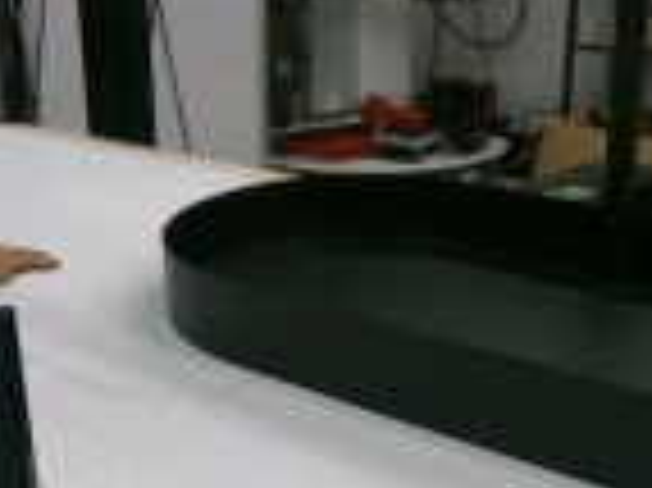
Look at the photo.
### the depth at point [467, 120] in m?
3.31

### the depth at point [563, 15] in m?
3.45

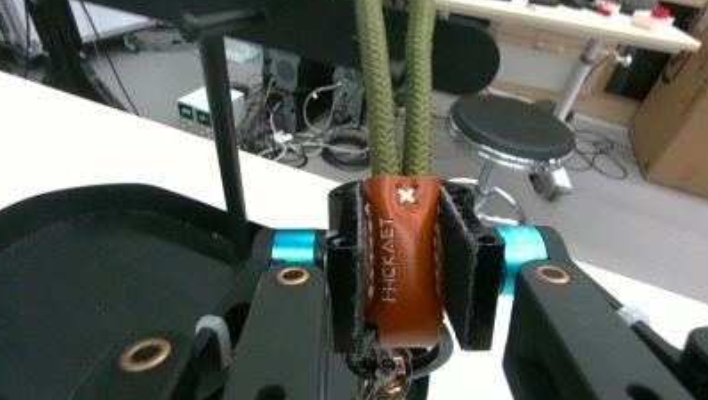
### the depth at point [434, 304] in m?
0.09

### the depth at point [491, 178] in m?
1.11

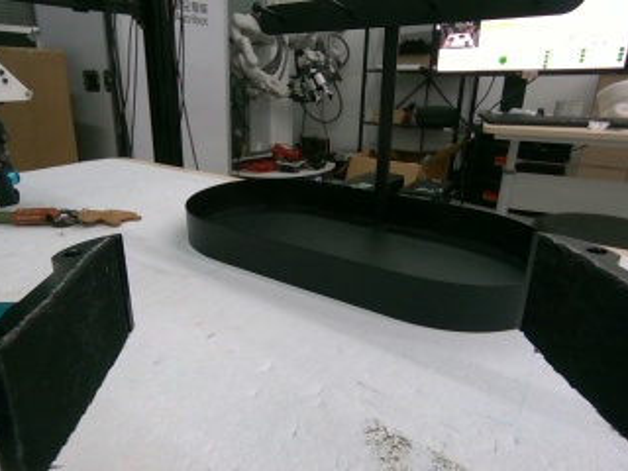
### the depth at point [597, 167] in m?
1.79

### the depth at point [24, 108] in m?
1.71

